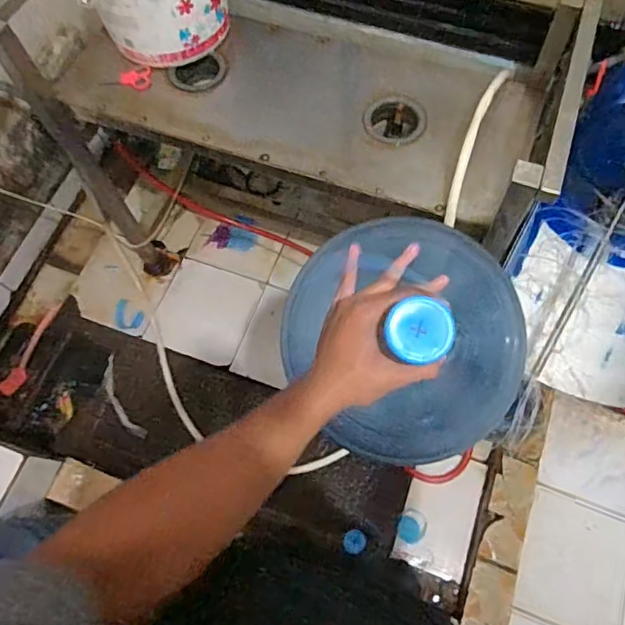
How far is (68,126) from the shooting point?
1.58m

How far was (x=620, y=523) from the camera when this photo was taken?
1408mm

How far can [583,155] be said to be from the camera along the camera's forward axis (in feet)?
3.17

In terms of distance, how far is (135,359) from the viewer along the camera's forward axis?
1683 millimetres

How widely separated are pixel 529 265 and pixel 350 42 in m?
0.63

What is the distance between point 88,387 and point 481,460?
115.4cm

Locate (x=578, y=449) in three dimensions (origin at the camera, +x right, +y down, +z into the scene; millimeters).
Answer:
(714, 357, 1473)

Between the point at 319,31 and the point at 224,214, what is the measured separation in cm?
77.6

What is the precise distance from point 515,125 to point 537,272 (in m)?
0.29

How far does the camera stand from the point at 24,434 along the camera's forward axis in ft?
5.47

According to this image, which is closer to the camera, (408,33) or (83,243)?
(408,33)

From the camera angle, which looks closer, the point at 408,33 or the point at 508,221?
the point at 508,221

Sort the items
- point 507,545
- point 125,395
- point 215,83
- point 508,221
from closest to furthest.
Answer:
point 508,221 < point 215,83 < point 507,545 < point 125,395

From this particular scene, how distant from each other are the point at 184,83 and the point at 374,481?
3.602ft

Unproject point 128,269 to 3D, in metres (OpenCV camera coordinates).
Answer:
(-0.574, -0.145, 1.731)

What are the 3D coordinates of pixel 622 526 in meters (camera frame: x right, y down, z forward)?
(0.781, 0.529, 1.403)

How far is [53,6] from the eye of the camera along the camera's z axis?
4.962ft

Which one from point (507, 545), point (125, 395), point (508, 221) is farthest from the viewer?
point (125, 395)

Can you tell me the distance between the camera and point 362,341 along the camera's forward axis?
18.90 inches

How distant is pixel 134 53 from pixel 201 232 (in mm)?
707

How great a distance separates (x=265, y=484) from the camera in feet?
1.54

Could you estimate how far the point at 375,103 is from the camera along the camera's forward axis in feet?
3.52

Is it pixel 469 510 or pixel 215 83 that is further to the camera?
pixel 469 510
